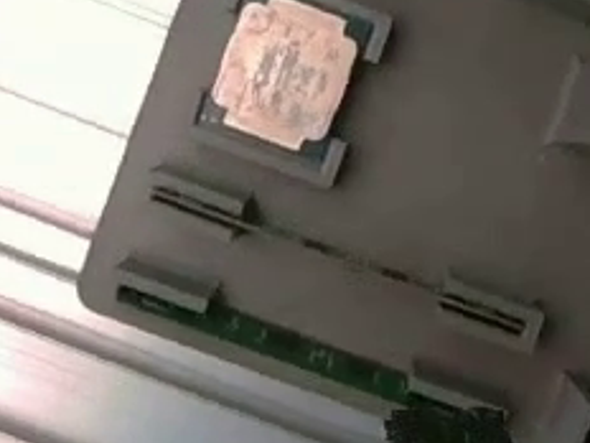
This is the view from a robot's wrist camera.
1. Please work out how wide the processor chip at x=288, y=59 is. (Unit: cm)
4.4
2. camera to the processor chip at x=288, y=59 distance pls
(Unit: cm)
34.8
